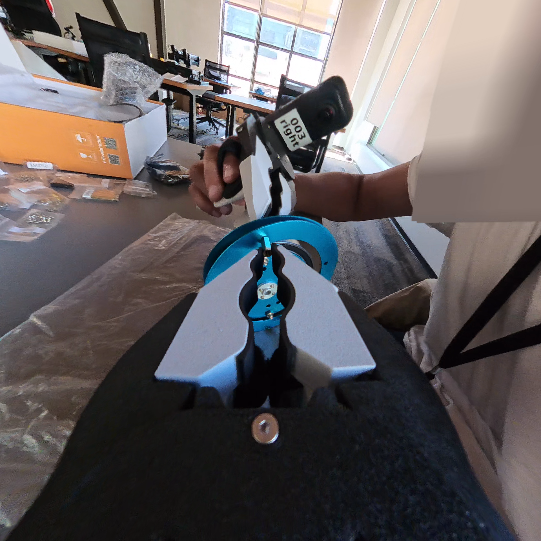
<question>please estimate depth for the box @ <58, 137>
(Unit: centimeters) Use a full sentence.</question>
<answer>The distance between the lens and the box @ <58, 137> is 35.2 cm.</answer>
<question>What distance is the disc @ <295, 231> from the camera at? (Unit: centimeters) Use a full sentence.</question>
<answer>The range from the camera to the disc @ <295, 231> is 16.6 cm.</answer>
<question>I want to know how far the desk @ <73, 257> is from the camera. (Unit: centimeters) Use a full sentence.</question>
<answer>The estimated depth of the desk @ <73, 257> from the camera is 24.6 cm.</answer>
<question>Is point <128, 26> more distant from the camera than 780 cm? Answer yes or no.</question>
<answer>No.</answer>
